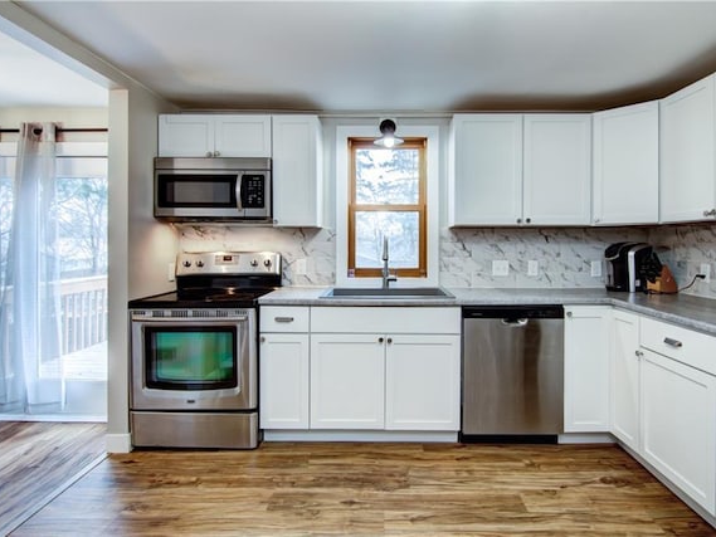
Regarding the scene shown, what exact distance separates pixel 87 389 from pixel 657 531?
11.9 feet

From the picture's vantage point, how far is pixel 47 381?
310 cm

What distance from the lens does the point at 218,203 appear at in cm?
284

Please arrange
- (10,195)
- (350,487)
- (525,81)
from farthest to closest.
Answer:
(10,195) > (525,81) > (350,487)

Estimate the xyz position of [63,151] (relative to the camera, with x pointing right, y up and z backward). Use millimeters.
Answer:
(-2164, 863, -3129)

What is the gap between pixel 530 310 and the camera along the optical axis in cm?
249

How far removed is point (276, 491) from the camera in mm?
2135

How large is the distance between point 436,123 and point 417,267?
3.62ft

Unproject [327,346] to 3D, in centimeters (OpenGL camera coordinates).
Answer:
(-18, -48, -258)

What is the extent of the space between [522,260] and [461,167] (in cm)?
88

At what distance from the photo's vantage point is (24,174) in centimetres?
306

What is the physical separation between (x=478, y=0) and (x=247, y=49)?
119 cm

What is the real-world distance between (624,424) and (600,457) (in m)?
0.25

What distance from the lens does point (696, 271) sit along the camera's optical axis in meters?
2.63

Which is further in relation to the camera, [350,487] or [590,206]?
[590,206]

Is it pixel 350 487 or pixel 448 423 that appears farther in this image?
pixel 448 423

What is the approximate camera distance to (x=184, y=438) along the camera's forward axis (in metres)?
2.59

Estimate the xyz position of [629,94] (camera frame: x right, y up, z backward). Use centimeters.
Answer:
(186, 119, -275)

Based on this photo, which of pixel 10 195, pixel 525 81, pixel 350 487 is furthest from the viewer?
pixel 10 195

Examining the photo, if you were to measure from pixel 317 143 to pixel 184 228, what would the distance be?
48.8 inches

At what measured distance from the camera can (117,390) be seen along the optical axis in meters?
2.61

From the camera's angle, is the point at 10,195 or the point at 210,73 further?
the point at 10,195

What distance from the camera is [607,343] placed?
248 cm
